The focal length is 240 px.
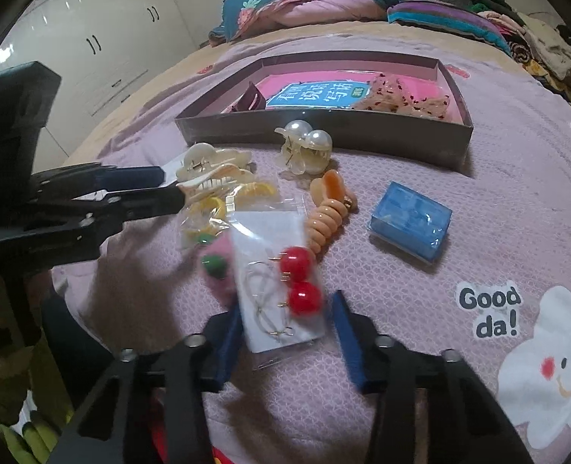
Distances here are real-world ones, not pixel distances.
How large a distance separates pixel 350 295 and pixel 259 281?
0.159 feet

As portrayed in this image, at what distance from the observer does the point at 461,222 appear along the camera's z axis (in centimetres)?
11.9

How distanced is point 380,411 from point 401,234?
0.291ft

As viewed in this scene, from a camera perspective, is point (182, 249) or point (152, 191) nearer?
point (152, 191)

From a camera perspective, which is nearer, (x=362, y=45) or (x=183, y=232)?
(x=183, y=232)

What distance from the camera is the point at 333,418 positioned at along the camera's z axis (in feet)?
0.271

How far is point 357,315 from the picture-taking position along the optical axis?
3.66 inches

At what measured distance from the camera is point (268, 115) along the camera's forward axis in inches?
7.19

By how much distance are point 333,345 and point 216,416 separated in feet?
0.251

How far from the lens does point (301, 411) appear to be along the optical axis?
0.289 ft

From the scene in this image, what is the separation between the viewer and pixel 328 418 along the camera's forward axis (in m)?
0.083

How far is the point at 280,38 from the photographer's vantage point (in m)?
0.705

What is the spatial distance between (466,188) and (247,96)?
242mm

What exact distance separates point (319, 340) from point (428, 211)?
0.293 feet

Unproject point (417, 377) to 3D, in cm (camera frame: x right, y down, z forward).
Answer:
(4.5, 5.0, 5.9)

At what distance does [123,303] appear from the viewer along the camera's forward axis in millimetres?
148

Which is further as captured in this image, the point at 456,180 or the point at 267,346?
the point at 456,180

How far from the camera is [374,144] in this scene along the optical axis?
166 millimetres

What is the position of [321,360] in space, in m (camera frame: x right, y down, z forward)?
(0.018, 0.062, 0.101)

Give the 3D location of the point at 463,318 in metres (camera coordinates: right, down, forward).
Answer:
(0.093, 0.044, 0.090)

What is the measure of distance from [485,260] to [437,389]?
0.090 m

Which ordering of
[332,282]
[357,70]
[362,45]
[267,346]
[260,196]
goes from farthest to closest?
[362,45]
[357,70]
[260,196]
[332,282]
[267,346]

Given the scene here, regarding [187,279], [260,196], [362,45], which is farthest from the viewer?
[362,45]
